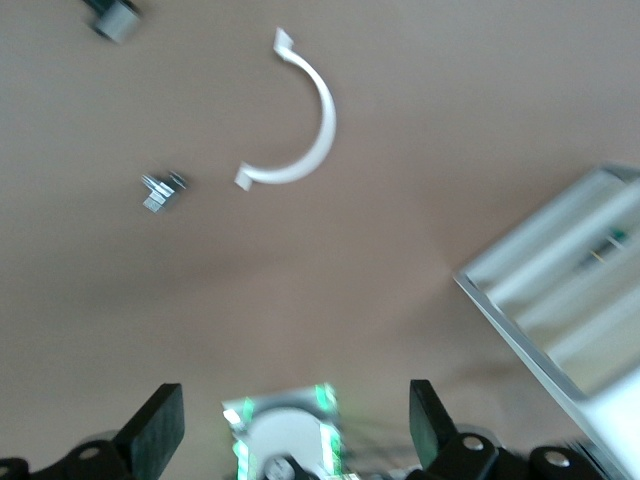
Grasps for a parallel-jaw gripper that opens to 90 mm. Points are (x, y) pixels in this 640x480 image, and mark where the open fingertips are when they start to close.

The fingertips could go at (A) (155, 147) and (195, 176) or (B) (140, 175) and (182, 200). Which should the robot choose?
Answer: B

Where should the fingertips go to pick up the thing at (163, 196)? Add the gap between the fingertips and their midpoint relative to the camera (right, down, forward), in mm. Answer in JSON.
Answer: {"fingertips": [[142, 171], [178, 203]], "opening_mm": 59, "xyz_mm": [-217, -76, 517]}

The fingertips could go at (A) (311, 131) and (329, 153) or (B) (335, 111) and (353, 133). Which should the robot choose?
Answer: A

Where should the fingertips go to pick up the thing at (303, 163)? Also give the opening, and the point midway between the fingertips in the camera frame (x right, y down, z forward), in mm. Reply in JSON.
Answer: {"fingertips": [[312, 131], [334, 139]], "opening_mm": 32, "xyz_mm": [1, -144, 513]}

